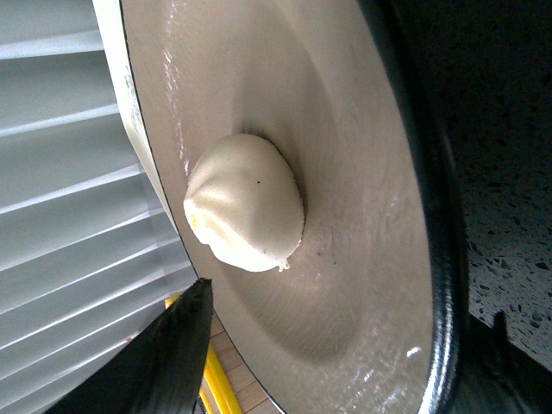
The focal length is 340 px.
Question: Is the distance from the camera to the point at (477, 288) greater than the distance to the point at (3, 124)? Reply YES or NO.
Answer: NO.

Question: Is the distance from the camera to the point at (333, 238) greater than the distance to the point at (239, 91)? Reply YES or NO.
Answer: NO.

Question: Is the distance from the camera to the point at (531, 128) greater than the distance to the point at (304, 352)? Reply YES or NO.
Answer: NO.

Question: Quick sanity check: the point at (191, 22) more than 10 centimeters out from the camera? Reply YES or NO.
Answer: YES.

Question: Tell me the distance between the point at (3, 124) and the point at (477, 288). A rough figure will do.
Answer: 66 centimeters.

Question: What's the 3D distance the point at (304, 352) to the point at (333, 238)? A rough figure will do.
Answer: 6 centimeters.

